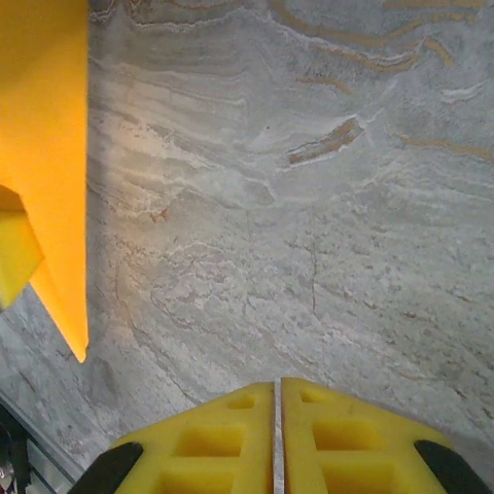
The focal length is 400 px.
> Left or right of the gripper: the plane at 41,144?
left
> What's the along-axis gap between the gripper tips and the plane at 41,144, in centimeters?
around 9.8 cm
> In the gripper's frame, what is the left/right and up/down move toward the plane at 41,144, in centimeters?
9.7 cm left, 4.0 cm up
